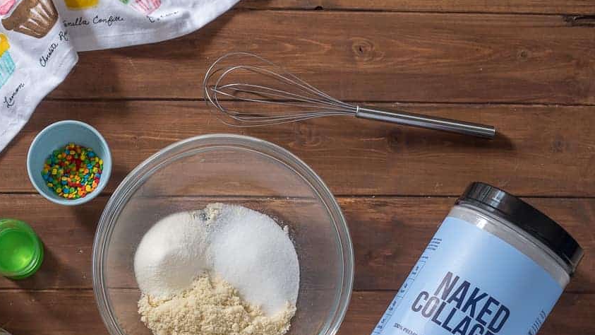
[request] Do you think the collagen powder tub or the glass mixing bowl @ 249,189 is closer to the camera? Answer in a sentence.
[reply] Depth-wise, of the collagen powder tub and the glass mixing bowl @ 249,189, the nearer is the collagen powder tub.
[request] Please report the distance between the lens and the black jar lid @ 524,220. Give it in mm. Roughly is fine. Answer in a sentence.
[reply] The z-distance from the camera to the black jar lid @ 524,220 is 644 mm.
[request] how long is the thing, the black jar lid @ 524,220
Give it in mm. Roughly is fine. Answer in a sentence.
[reply] Along its longest axis, the black jar lid @ 524,220 measures 105 mm.
[request] The metal whisk: how long in mm? Roughly is fine. Answer in a sentence.
[reply] The longest visible dimension of the metal whisk is 266 mm.
[request] From this photo, how wide is the blue ceramic bowl @ 58,142 in mm? Roughly is fine. Answer in a sentence.
[reply] The physical width of the blue ceramic bowl @ 58,142 comes out to 73 mm.
[request] Let me know the depth of the blue ceramic bowl @ 58,142. Give it in mm. Roughly is fine. Answer in a sentence.
[reply] The z-distance from the camera to the blue ceramic bowl @ 58,142 is 733 mm.
[request] How far from the camera would you say the small glass cup is in mm? Roughly is fine. Answer in a sentence.
[reply] Relative to the camera, the small glass cup sits at a depth of 741 mm.
